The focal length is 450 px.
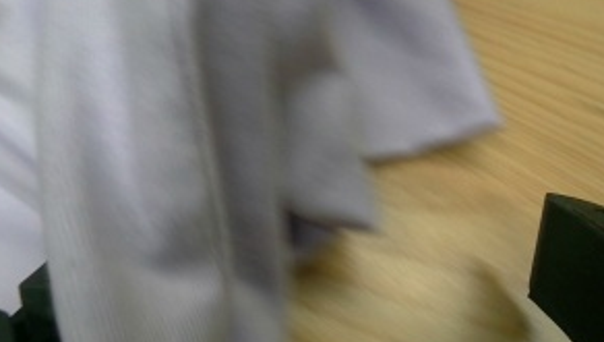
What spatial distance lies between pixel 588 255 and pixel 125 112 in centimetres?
7.7

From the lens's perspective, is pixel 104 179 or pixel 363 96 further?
pixel 363 96

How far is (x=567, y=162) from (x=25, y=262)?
0.14 m

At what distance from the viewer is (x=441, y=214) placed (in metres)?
0.12

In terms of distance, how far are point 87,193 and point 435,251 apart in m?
0.08

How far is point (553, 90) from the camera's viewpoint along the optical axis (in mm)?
137

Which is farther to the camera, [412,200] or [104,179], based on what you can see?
[412,200]

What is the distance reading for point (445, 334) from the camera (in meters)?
0.10

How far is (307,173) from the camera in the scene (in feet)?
0.30

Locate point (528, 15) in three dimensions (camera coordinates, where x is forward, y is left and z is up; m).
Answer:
(0.153, -0.078, 0.054)

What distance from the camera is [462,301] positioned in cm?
10.4

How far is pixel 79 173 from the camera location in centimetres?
6.7

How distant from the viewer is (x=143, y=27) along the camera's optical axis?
0.07m

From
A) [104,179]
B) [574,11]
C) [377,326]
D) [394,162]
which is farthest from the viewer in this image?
[574,11]

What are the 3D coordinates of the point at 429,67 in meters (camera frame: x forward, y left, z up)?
(0.136, -0.039, 0.031)

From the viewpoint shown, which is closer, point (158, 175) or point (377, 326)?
point (158, 175)

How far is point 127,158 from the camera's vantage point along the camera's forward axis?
0.226 feet

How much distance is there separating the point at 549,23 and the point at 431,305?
109mm

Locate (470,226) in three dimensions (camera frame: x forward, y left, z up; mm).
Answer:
(114, -43, -14)

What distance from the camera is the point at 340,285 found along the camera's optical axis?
0.11 meters

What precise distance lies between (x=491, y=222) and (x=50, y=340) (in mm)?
99

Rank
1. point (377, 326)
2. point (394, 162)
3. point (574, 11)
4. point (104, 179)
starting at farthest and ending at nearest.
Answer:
point (574, 11) > point (394, 162) > point (377, 326) > point (104, 179)

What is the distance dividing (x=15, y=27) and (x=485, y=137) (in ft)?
0.41
